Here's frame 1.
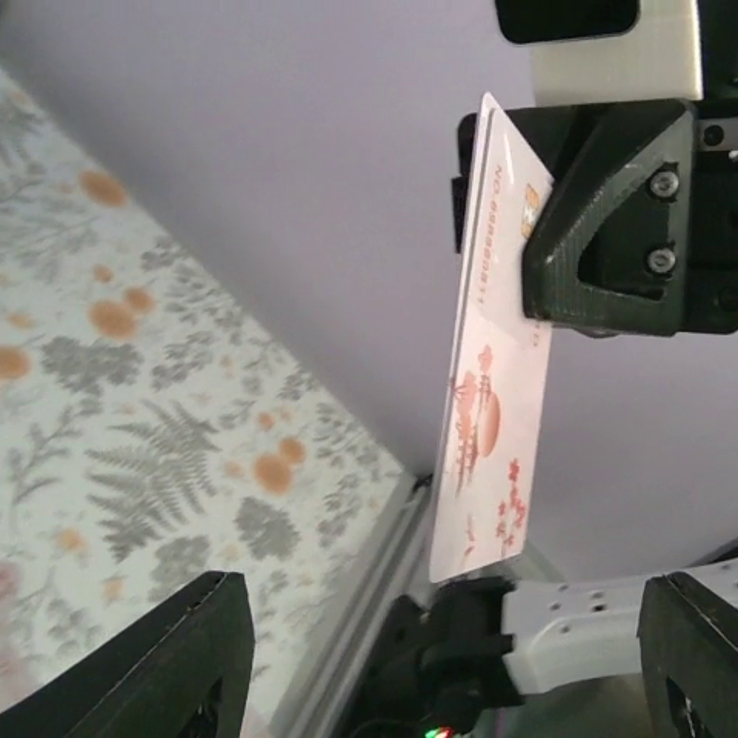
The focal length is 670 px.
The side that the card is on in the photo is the right.
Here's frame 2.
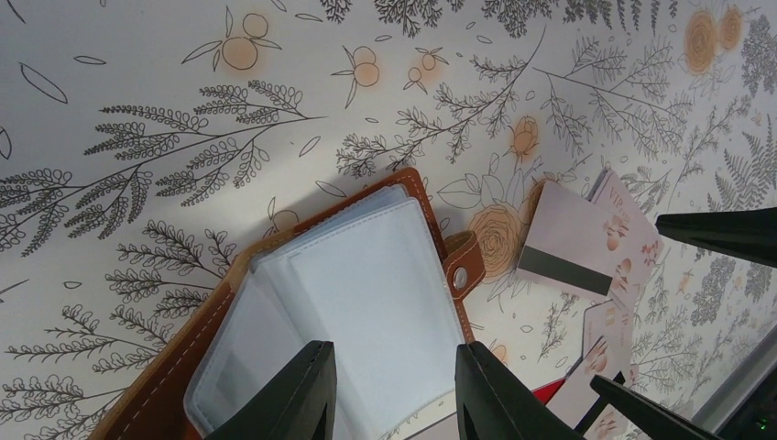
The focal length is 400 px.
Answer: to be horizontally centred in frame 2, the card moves left.
